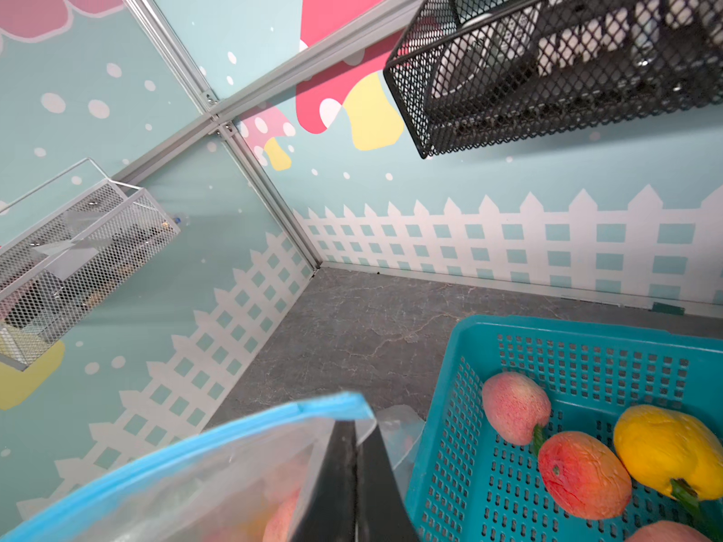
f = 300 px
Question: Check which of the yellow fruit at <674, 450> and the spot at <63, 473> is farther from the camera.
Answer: spot at <63, 473>

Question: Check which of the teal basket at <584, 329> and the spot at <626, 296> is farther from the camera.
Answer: spot at <626, 296>

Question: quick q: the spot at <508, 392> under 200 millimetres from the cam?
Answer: no

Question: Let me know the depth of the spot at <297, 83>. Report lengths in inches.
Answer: 20.1

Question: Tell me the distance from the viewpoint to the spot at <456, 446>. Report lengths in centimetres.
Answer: 35.8

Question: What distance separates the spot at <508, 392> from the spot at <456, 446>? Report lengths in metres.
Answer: 0.084

